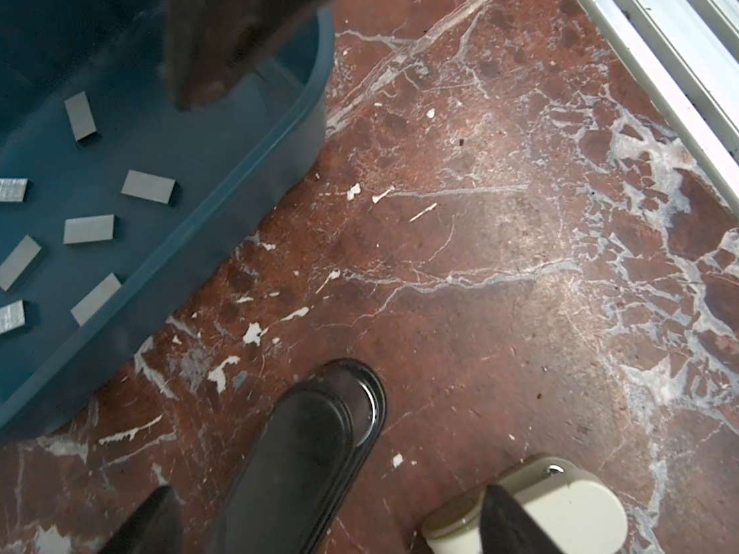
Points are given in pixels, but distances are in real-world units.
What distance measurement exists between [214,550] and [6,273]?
0.17m

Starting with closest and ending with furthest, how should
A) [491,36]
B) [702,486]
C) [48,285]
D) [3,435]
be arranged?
[3,435] → [702,486] → [48,285] → [491,36]

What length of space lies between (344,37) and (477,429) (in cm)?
19.9

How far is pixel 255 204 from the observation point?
190 millimetres

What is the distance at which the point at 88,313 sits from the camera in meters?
0.21

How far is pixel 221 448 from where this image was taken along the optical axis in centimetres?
20.2

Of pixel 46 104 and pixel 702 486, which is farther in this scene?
pixel 46 104

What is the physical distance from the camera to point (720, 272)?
210mm

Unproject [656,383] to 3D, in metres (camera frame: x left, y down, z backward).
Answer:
(-0.119, 0.041, -0.201)

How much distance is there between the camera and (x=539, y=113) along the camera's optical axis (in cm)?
22.8

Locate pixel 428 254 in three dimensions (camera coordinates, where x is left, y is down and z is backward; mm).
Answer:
(-27, -11, -216)

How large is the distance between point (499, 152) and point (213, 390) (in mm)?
174

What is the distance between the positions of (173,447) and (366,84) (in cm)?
19.4

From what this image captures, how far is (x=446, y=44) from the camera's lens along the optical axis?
0.24 m

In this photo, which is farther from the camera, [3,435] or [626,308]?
[626,308]

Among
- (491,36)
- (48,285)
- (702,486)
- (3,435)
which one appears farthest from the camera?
(491,36)

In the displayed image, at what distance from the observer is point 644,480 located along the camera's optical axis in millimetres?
194

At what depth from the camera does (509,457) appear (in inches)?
7.78

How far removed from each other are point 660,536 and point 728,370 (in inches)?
2.72

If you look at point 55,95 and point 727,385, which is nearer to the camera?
point 727,385

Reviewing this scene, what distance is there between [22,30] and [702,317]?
34.2 cm

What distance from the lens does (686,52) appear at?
0.23 meters

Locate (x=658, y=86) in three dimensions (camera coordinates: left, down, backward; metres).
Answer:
(-0.140, -0.088, -0.228)
